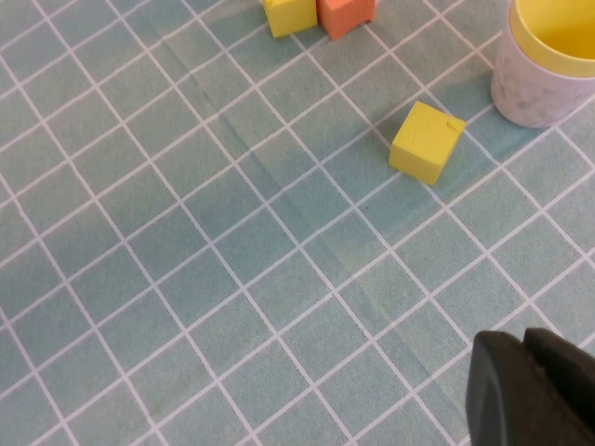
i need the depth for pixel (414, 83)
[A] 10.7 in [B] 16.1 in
[B]
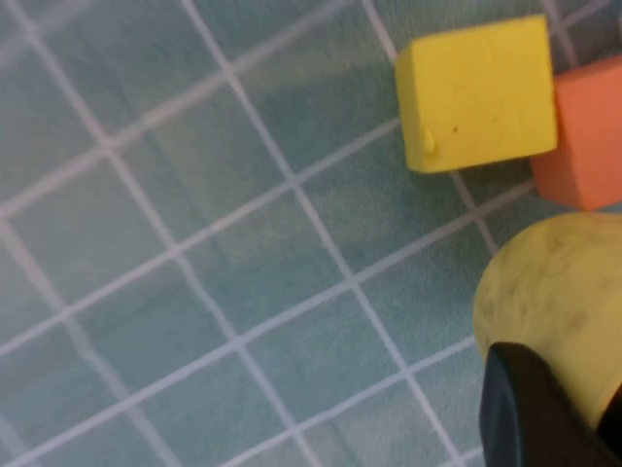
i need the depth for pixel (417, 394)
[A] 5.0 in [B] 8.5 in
[B]
